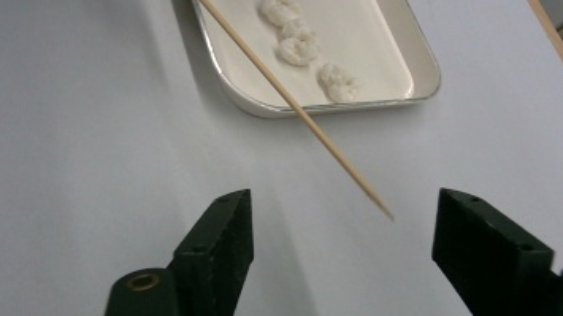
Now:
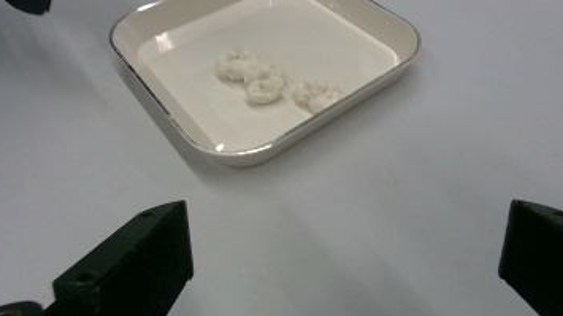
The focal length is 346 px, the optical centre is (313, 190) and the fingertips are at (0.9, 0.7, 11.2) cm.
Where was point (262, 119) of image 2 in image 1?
[282, 77]
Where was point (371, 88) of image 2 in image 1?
[385, 105]
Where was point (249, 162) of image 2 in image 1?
[256, 112]
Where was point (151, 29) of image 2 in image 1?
out of view
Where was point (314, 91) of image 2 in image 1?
[340, 79]
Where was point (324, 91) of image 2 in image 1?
[347, 84]
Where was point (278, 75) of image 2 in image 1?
[315, 45]
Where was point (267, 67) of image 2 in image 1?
[309, 32]
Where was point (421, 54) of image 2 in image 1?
[433, 99]
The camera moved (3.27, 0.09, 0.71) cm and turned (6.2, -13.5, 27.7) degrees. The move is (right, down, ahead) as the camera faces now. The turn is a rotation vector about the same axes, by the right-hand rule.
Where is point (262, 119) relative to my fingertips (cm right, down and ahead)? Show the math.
Match in image 1: (282, 77)
Lens distortion: small
Corrected for the turn = (282, 77) rotated by (-6.2, 13.5, -27.7) degrees = (322, 124)
Parallax in x = 322 − 262 = 60 px
Pixels from centre = 322 − 313 = 9 px
Depth = (focal length × move right − pixels from centre × move ahead) ÷ parallax = (346 × 3.27 − 9 × 0.71) ÷ 60 = (1131.42 − 6.39) ÷ 60 = 1125.03 ÷ 60 = 18.8 cm
Right of the camera = (x − centre x) × depth ÷ focal length = (262 − 313) × 18.8 ÷ 346 = -2.8 cm
Down from the camera = (y − centre y) × depth ÷ focal length = (119 − 190) × 18.8 ÷ 346 = -3.9 cm
Offset = (right, down, depth) − fingertips = (-2.8, -3.9, 18.8) − (0.9, 0.7, 11.2) = (-3.7, -4.6, 7.6) cm
Between the fingers? no
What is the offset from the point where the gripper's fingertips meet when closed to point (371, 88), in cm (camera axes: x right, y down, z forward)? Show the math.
Match in image 1: (385, 105)
Lens distortion: small
Corrected for the turn = (385, 105) rotated by (-6.2, 13.5, -27.7) degrees = (427, 94)
Parallax in x = 427 − 371 = 56 px
Pixels from centre = 427 − 313 = 114 px
Depth = (focal length × move right − pixels from centre × move ahead) ÷ parallax = (346 × 3.27 − 114 × 0.71) ÷ 56 = (1131.42 − 80.94) ÷ 56 = 1050.48 ÷ 56 = 18.8 cm
Right of the camera = (x − centre x) × depth ÷ focal length = (371 − 313) × 18.8 ÷ 346 = 3.2 cm
Down from the camera = (y − centre y) × depth ÷ focal length = (88 − 190) × 18.8 ÷ 346 = -5.5 cm
Offset = (right, down, depth) − fingertips = (3.2, -5.5, 18.8) − (0.9, 0.7, 11.2) = (2.3, -6.2, 7.6) cm
Between the fingers? no
